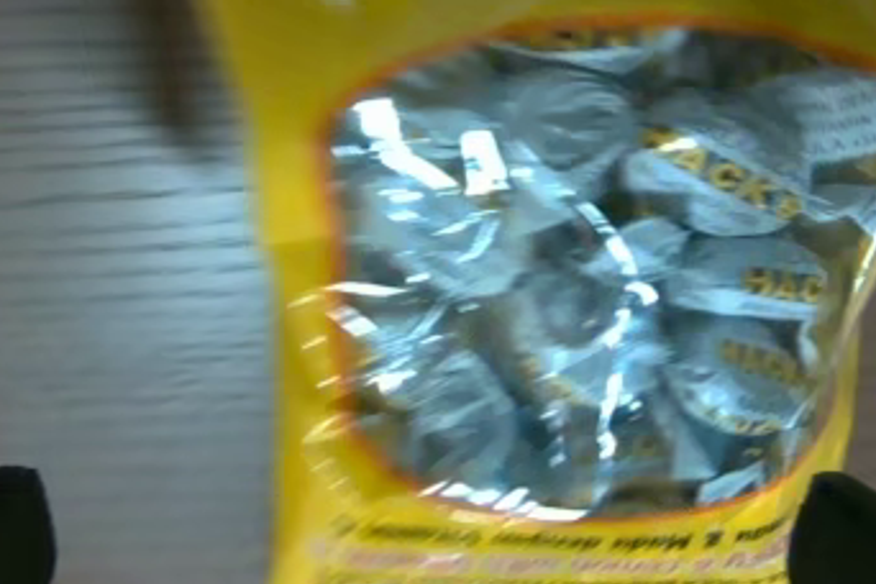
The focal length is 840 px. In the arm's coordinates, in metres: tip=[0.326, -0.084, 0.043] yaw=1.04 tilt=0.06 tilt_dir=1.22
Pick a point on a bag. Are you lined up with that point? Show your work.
Bag: at (608, 55)
Spot straight below the gripper: (394, 355)
Offset right in the image ≈ 0.027 m
Offset up in the image ≈ 0.046 m
Image right, in the arm's axes = (cos(yaw), sin(yaw)) = (cos(1.04), sin(1.04)) = (0.506, 0.862)
Image up, in the arm's axes = (-sin(yaw), cos(yaw)) = (-0.862, 0.506)
Move = offset right × image right + offset up × image up = 0.027 × (0.506, 0.862) + 0.046 × (-0.862, 0.506) = (-0.026, 0.047) m
Target = tip + move = (0.326, -0.084) + (-0.026, 0.047) = (0.300, -0.037) m
Length of the move = √((-0.026)² + 0.047²) = 0.054 m
Lined up (within 0.02 m)? 0.054 ≥ 0.02, so no
